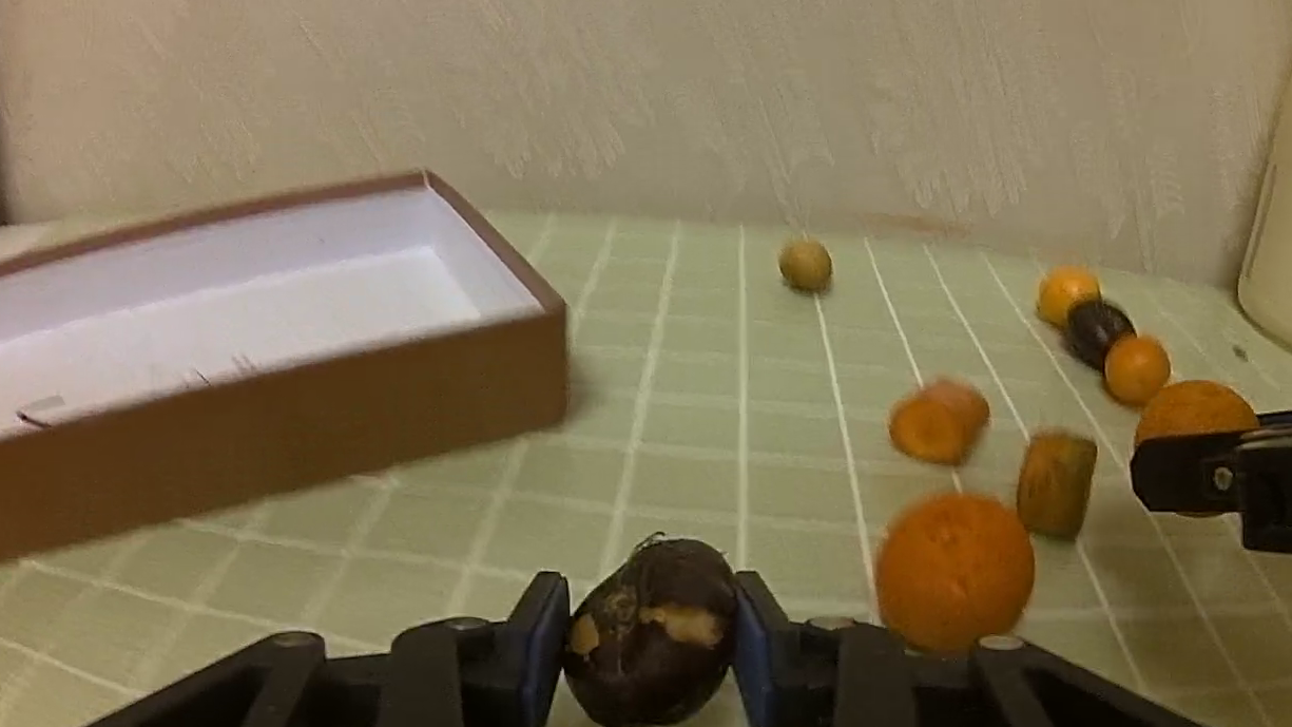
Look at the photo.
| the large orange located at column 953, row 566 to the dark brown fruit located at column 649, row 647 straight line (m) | 0.09 |
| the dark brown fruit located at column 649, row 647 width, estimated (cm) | 3 |
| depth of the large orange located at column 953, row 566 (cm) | 18 |
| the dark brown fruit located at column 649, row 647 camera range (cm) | 12 |
